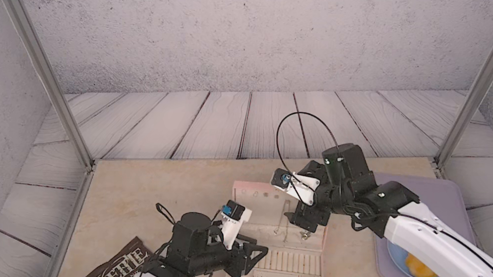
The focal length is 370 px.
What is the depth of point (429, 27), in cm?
93.5
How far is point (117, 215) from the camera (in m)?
1.102
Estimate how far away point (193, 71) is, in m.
1.035
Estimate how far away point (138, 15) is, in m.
0.917
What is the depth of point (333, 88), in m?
1.074
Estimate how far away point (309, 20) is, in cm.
92.5
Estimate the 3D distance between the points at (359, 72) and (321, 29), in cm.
17.3
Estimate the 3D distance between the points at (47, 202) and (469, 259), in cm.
99.8
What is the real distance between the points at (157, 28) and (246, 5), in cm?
22.9
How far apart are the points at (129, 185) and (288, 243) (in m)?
0.564
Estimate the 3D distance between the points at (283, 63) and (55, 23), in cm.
58.3
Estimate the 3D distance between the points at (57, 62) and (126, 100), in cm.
19.9
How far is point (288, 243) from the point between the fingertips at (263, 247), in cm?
13.5
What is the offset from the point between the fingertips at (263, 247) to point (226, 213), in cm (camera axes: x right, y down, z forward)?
-7.5, -8.0, -8.9
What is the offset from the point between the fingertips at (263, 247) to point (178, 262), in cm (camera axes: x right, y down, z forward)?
-15.8, 0.5, -14.8
